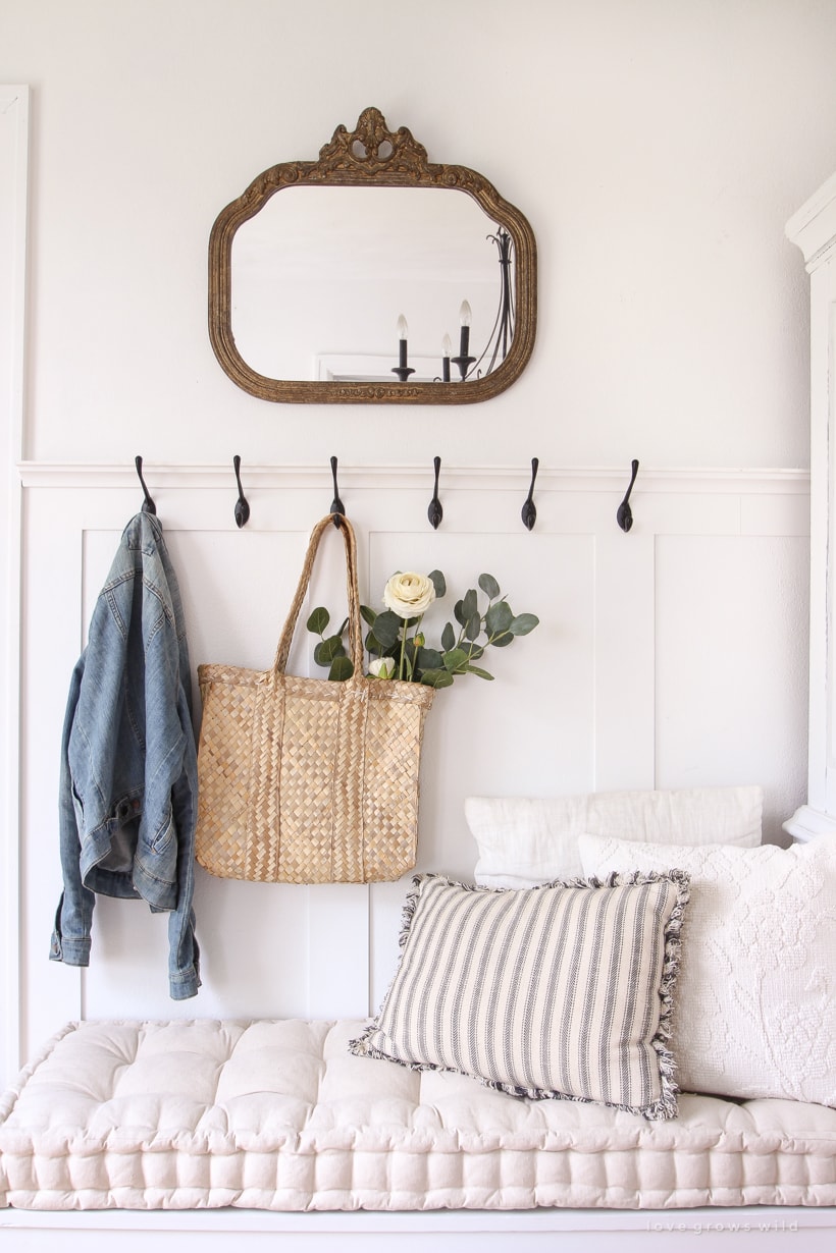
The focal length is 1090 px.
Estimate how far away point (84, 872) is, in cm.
190.8
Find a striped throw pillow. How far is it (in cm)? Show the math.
Position in the image: (540, 989)
Edge pixels: (393, 986), (671, 991)
Span in pixels = sqrt((671 - 393)**2 + (991 - 986)**2) = 278 px
Physical span ~ 44.3 cm
Distance = focal length * physical span / span in pixels = 1090 * 44.3 / 278 = 173.7 cm
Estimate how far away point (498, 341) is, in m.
2.075
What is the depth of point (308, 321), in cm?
206.5
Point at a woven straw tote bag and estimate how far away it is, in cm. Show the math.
Position in the image: (309, 762)
Edge pixels: (296, 882), (338, 516)
Span in pixels = sqrt((338 - 296)**2 + (882 - 516)**2) = 368 px
Physical span ~ 66.8 cm
Distance = focal length * physical span / span in pixels = 1090 * 66.8 / 368 = 197.9 cm
